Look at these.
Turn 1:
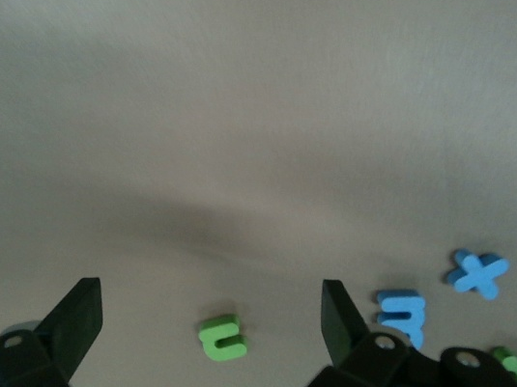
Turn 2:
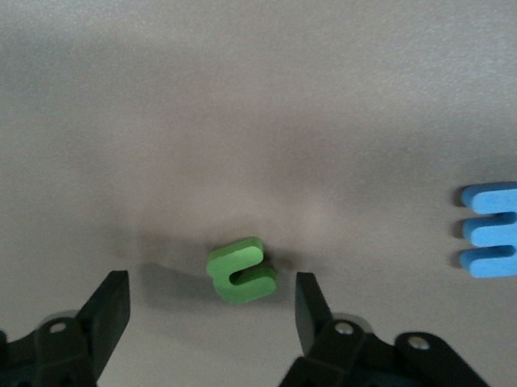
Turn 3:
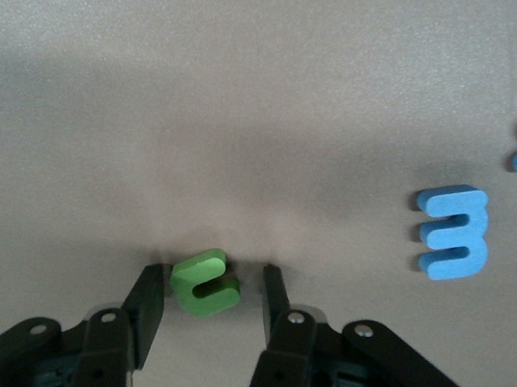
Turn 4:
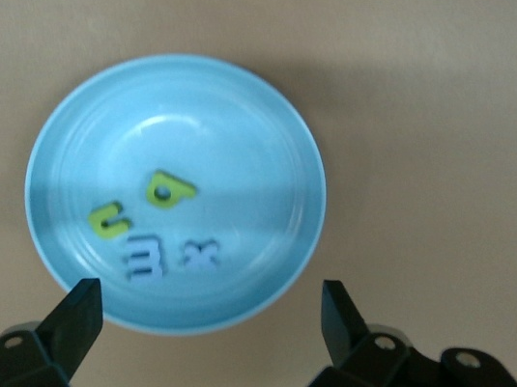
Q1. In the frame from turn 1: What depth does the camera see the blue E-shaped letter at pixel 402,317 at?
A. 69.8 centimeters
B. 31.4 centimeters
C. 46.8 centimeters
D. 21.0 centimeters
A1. D.

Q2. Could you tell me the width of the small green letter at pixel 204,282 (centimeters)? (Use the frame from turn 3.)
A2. 2.3 centimeters.

